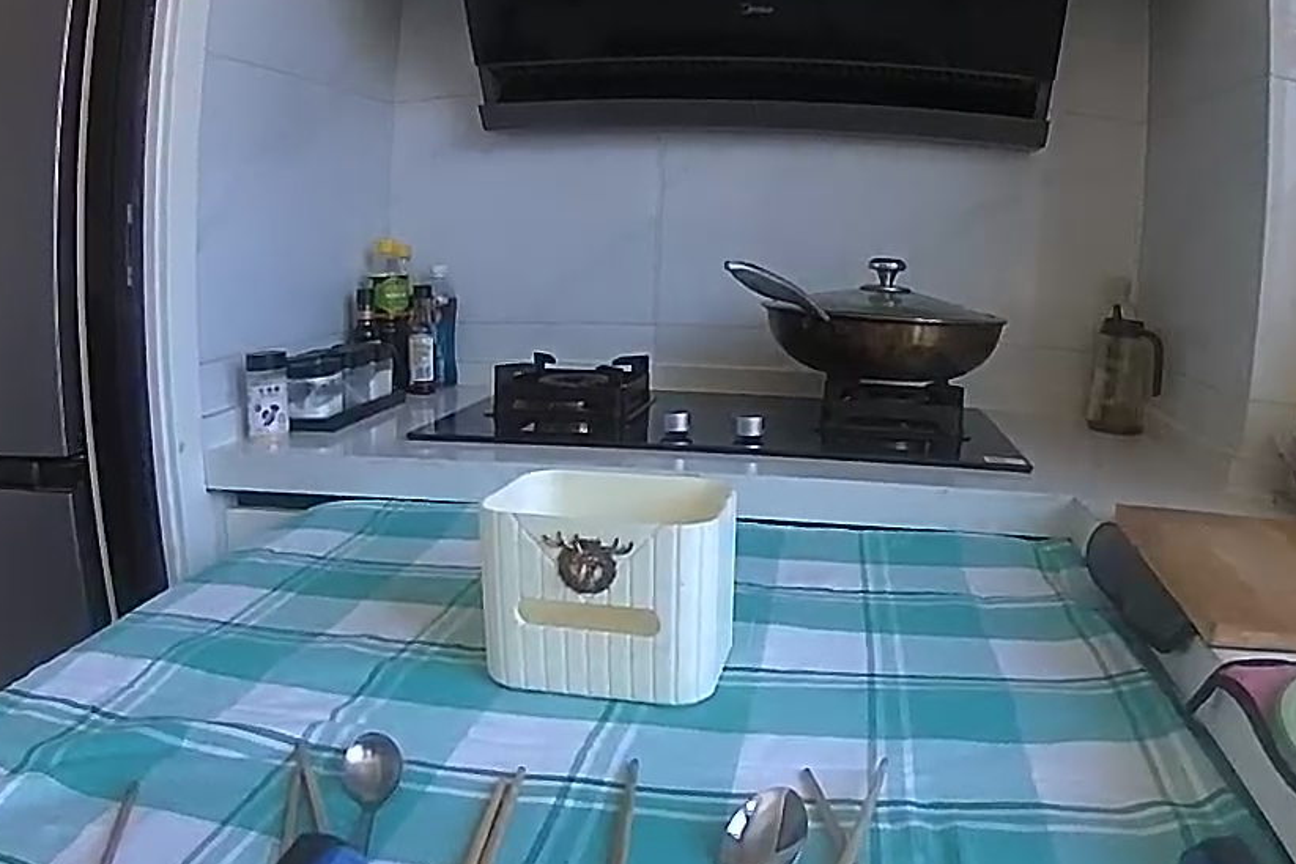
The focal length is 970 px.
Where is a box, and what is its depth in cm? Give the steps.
Position in the image: (611, 575)
Endpoints: (483, 579), (734, 593)
Span in pixels = sqrt((734 - 483)**2 + (593 - 579)**2) = 251 px
Actual span ~ 16.5 cm
Depth = focal length * actual span / span in pixels = 970 * 16.5 / 251 = 63.8 cm
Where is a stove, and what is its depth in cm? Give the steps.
Position in the image: (542, 405)
Endpoints: (494, 397), (994, 423)
Span in pixels = sqrt((994 - 494)**2 + (423 - 397)**2) = 501 px
Actual span ~ 69.7 cm
Depth = focal length * actual span / span in pixels = 970 * 69.7 / 501 = 134.9 cm
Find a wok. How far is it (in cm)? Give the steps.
Position in the image: (857, 332)
Endpoints: (767, 321), (1003, 321)
Span in pixels = 1003 - 767 = 236 px
Actual span ~ 29.6 cm
Depth = focal length * actual span / span in pixels = 970 * 29.6 / 236 = 121.7 cm
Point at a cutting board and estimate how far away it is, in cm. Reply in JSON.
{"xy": [1258, 581], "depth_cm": 66.3}
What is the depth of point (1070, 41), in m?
1.341
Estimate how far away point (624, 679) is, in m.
0.623
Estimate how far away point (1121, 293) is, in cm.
145.2
